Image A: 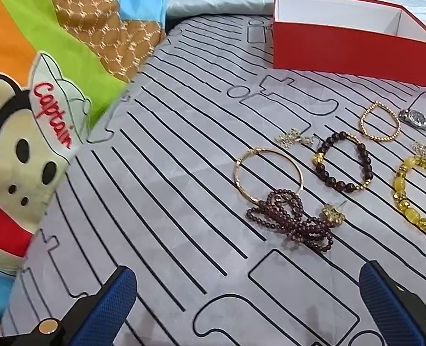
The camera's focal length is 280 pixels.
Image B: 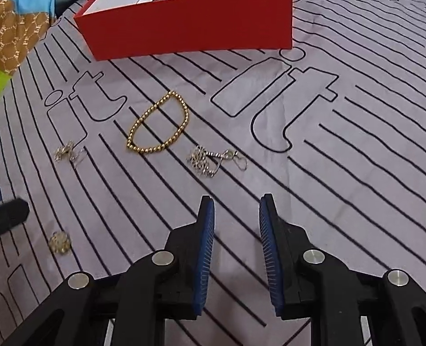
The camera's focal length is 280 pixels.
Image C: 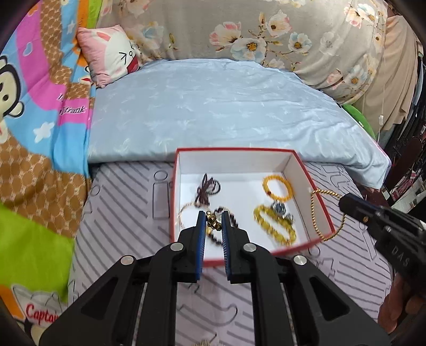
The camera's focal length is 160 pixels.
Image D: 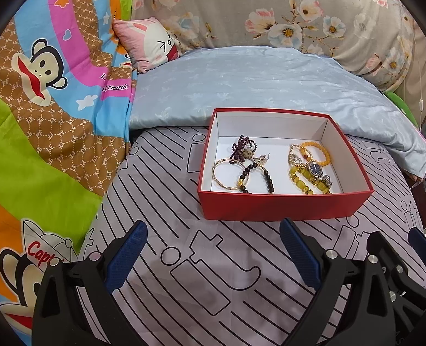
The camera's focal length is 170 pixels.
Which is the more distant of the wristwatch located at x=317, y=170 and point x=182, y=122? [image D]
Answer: Point x=182, y=122
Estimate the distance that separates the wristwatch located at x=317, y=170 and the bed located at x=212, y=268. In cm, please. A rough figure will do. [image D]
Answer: 21 cm
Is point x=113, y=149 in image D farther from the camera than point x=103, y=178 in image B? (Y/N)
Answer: Y
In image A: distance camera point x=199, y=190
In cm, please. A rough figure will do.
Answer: 23 cm
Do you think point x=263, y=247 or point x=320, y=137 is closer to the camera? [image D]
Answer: Point x=263, y=247
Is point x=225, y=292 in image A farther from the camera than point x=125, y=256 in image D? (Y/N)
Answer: Y
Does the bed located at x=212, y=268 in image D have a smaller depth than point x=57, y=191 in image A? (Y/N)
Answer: Y
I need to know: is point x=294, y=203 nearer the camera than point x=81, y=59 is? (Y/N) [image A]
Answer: Y
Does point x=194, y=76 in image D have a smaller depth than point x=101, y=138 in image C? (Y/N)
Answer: N
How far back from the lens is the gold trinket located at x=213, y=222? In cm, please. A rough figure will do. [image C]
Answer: 25 cm
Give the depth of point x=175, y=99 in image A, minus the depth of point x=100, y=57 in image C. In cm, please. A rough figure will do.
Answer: -14 cm
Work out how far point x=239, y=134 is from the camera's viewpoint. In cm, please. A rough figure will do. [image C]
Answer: 37 cm
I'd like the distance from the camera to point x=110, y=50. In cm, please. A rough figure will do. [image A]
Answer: 45 cm
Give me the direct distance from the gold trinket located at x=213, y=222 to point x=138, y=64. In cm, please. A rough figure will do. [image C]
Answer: 97 cm
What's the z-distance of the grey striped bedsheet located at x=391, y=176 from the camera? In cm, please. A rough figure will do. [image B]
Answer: 17 cm
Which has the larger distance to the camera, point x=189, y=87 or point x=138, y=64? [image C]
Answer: Point x=138, y=64
